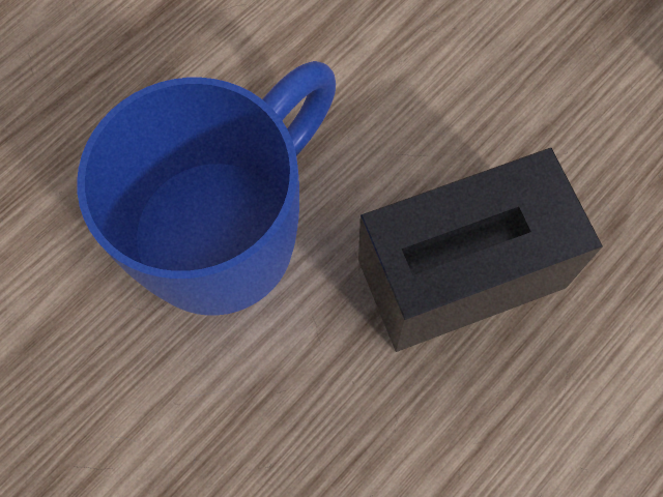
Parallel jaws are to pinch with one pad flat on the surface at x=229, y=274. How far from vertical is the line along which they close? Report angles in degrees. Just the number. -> 90
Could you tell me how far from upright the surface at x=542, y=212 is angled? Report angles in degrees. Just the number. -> 90
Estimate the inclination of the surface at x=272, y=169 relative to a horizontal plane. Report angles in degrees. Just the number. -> 84
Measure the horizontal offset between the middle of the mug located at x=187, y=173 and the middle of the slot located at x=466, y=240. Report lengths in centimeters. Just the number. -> 9
